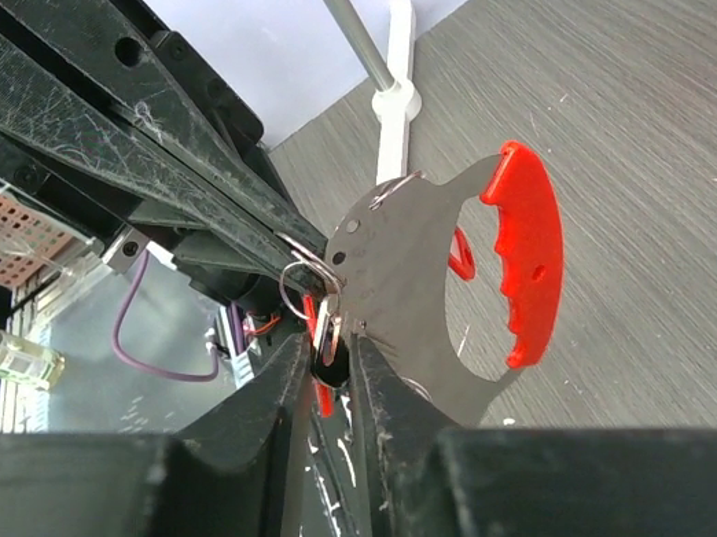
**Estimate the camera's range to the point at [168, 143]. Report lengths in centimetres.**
14.6 cm

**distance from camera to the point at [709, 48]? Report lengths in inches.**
20.4 in

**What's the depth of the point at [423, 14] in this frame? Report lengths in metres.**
0.766 m

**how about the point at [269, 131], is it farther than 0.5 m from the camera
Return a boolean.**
True

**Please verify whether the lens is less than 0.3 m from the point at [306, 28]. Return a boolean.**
False

